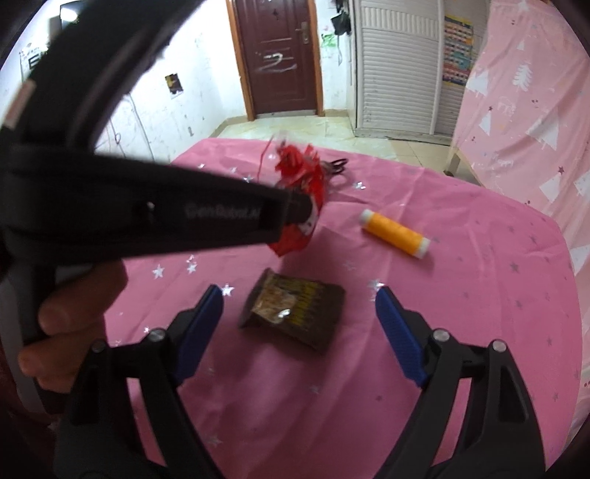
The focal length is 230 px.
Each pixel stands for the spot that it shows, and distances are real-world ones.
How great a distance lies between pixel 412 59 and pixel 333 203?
1970mm

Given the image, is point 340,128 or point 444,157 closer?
point 444,157

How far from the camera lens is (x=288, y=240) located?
145 millimetres

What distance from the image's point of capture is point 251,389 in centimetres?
10.5

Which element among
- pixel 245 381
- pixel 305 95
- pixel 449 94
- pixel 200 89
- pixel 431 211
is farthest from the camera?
pixel 305 95

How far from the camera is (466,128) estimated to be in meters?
1.078

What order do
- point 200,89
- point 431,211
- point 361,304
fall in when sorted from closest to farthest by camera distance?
1. point 361,304
2. point 431,211
3. point 200,89

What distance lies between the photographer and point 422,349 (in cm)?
6.5

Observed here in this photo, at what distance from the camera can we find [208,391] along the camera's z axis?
103 mm

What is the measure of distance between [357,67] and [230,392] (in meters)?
2.023

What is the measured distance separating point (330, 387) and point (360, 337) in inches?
1.40

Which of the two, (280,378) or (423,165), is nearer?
(280,378)

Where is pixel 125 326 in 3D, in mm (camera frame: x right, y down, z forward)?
(-140, 76, 132)

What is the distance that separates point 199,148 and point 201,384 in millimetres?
333

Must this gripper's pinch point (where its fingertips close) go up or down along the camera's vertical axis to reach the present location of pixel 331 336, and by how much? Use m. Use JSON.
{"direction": "down", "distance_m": 0.025}

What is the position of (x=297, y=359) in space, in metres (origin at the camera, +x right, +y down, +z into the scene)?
(-0.001, 0.074, 0.117)

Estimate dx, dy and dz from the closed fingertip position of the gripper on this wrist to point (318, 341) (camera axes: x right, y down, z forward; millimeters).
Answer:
(10, 25, -13)

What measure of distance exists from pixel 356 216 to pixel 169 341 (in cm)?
16.7

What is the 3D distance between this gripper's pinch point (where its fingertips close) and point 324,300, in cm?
1.5

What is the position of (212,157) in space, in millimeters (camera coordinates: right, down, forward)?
(-123, -106, 293)

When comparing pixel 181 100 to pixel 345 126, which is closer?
pixel 181 100

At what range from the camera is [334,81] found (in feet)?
6.675

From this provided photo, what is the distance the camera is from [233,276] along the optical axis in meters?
0.161

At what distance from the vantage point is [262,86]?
219.6 centimetres

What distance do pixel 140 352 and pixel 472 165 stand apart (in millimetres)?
1601

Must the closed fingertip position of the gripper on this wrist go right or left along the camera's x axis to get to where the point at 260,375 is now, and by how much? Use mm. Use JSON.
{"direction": "left", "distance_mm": 24}

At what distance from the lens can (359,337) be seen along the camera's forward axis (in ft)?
0.403
